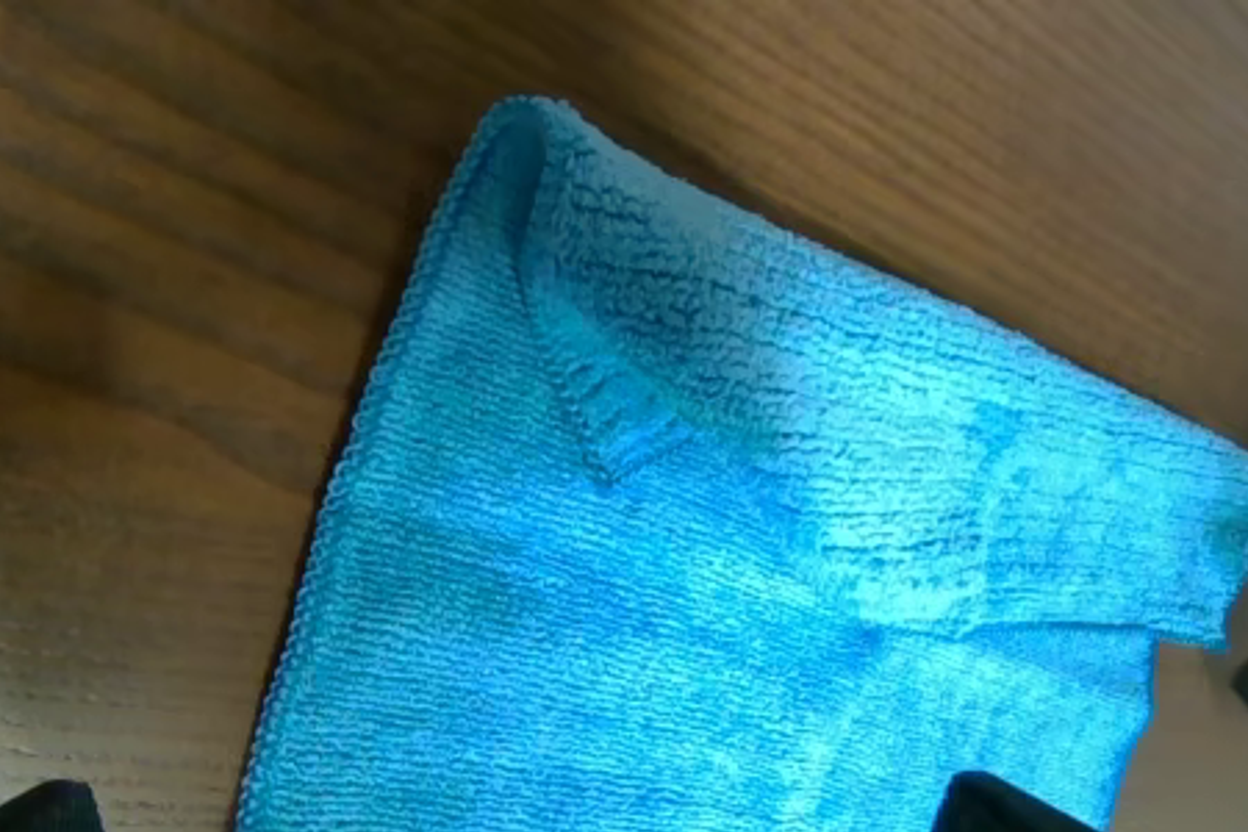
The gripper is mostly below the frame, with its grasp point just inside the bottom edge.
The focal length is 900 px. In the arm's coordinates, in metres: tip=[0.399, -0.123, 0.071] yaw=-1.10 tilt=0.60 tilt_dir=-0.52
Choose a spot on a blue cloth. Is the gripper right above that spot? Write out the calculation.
Blue cloth: at (766, 553)
Spot straight below the gripper: (284, 636)
Error right in the image ≈ 0.113 m
Error up in the image ≈ 0.006 m
Image right, in the arm's axes = (cos(yaw), sin(yaw)) = (cos(-1.10), sin(-1.10)) = (0.454, -0.891)
Image up, in the arm's axes = (-sin(yaw), cos(yaw)) = (0.891, 0.454)
Move = error right × image right + error up × image up = 0.113 × (0.454, -0.891) + 0.006 × (0.891, 0.454) = (0.057, -0.098) m
Target = tip + move = (0.399, -0.123) + (0.057, -0.098) = (0.456, -0.221) m
Distance to move = √(0.057² + (-0.098)²) = 0.113 m
Lined up (within 0.02 m)? 0.113 ≥ 0.02, so no
